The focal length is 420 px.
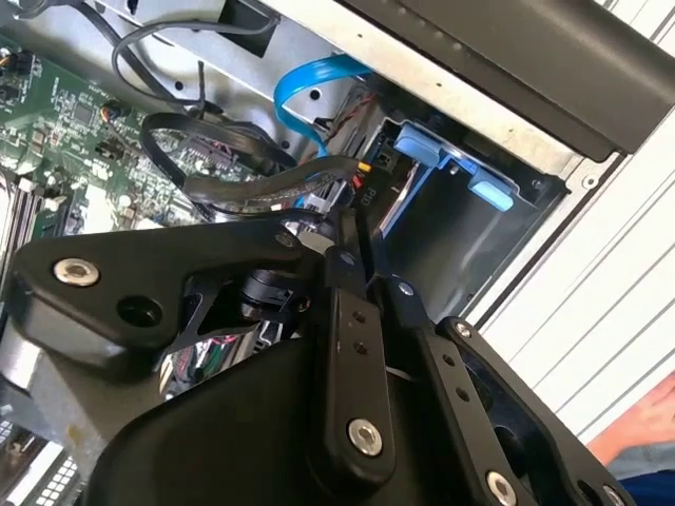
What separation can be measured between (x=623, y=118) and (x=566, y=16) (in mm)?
36

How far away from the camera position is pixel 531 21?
4.79 inches

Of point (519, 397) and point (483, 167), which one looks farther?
point (483, 167)

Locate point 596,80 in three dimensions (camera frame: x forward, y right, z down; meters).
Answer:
(0.126, 0.080, -0.052)

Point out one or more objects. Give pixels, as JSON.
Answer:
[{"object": "dark wire", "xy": [353, 201]}]

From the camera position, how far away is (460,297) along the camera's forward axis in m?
0.186

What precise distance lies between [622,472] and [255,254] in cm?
79.1

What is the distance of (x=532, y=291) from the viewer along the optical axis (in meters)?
0.348

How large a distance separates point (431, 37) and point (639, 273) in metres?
0.312

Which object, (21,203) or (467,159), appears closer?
(467,159)

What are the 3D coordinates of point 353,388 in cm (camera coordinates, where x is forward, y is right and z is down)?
(7.4, 0.3, 2.4)

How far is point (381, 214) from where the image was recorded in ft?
0.560

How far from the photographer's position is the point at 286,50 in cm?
19.1

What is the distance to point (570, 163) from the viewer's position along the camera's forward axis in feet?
0.453

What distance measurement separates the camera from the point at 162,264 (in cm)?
8.4

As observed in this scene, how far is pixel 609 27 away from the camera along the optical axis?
126mm

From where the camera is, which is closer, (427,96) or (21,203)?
(427,96)

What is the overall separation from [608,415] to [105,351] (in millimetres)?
472
